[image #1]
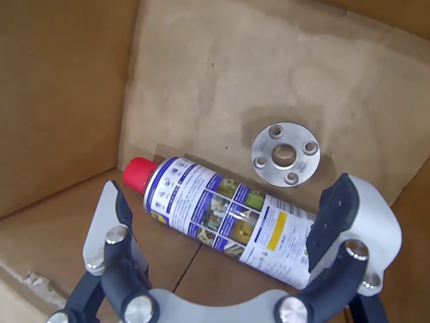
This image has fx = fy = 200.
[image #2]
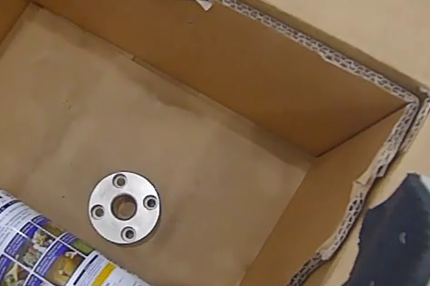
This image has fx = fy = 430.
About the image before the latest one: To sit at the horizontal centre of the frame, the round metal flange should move left.
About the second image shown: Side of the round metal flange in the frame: left.
